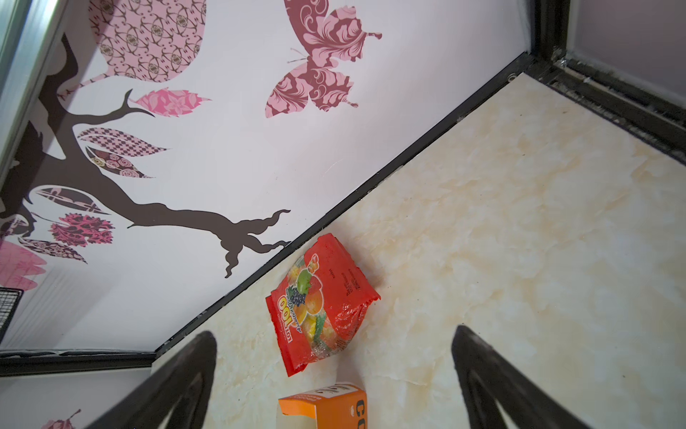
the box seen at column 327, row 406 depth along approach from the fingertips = 75 millimetres
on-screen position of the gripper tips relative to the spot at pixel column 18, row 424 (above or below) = Above
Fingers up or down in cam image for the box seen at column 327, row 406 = Down
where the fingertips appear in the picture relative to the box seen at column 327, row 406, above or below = Above
